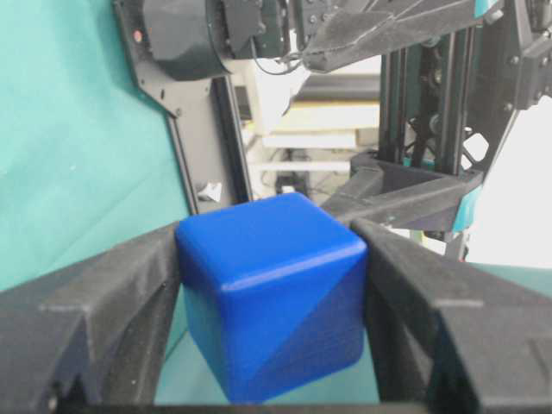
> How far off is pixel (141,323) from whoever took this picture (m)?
0.126
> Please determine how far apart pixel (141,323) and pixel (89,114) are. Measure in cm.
42.7
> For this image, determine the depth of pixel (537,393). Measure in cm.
7.8
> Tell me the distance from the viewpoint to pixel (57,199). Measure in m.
0.484
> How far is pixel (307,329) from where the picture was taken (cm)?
14.4
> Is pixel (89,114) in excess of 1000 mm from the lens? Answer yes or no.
no
